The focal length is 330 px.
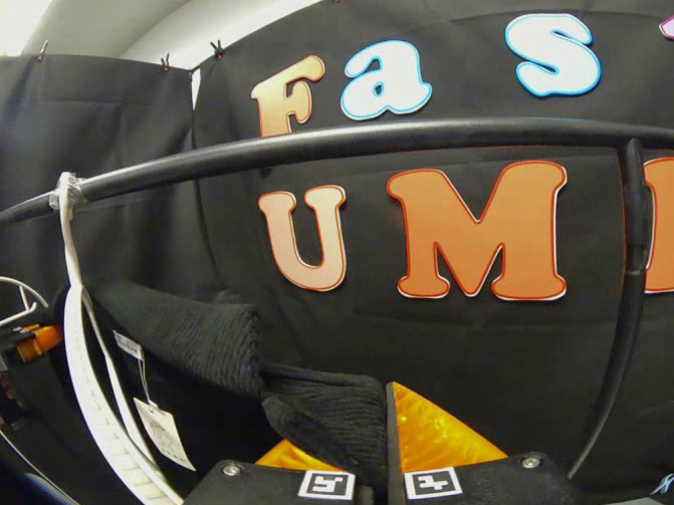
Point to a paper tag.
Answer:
(161, 430)

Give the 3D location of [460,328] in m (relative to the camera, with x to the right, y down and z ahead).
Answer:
(0.276, 0.202, 0.671)

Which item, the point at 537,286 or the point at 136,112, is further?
the point at 136,112

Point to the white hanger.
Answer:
(83,367)

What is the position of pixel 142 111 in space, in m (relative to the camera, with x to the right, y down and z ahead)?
(-0.841, -0.637, 1.032)

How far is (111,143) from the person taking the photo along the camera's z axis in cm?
94.0

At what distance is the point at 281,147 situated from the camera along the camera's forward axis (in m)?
0.160

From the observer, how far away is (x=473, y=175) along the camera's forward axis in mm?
613

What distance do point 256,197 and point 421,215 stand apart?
57.3 cm

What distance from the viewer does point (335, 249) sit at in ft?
2.741

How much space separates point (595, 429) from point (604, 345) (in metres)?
0.457

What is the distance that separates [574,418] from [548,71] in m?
0.938

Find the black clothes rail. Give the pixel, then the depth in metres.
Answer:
(379, 140), 0.157 metres

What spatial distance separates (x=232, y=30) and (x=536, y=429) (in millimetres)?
2038

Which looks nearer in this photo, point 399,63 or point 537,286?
point 537,286

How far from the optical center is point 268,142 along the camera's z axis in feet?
0.526

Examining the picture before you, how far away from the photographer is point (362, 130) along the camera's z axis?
156mm

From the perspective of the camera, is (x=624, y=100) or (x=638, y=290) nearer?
(x=638, y=290)

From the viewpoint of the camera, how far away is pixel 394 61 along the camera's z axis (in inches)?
27.48

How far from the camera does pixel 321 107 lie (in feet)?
2.766
